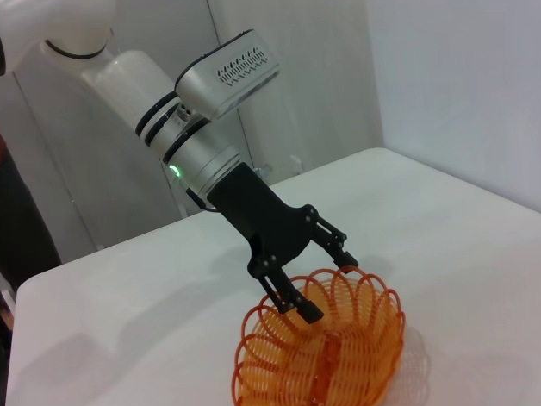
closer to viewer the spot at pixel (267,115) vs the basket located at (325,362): The basket located at (325,362).
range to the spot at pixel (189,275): 65.2 centimetres.
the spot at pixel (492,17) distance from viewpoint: 56.9 centimetres.
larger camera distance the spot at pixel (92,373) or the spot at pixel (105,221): The spot at pixel (105,221).
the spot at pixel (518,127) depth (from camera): 59.5 centimetres.
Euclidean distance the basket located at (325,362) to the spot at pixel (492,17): 40.8 centimetres.
